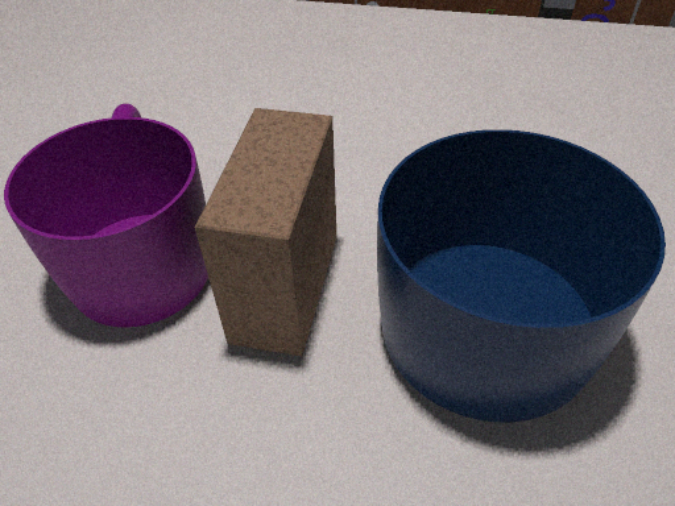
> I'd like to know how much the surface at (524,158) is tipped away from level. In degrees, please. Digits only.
89
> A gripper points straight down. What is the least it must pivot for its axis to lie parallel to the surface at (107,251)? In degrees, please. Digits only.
1
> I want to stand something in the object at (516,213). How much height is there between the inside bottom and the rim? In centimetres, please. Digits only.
6
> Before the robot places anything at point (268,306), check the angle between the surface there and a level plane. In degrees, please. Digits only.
90
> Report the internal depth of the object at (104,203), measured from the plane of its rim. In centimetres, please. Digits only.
5
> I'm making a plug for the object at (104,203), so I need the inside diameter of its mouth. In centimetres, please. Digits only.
7
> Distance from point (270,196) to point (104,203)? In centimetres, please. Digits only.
12
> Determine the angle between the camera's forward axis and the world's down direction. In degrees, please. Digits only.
42
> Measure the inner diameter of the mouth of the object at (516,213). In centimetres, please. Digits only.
9
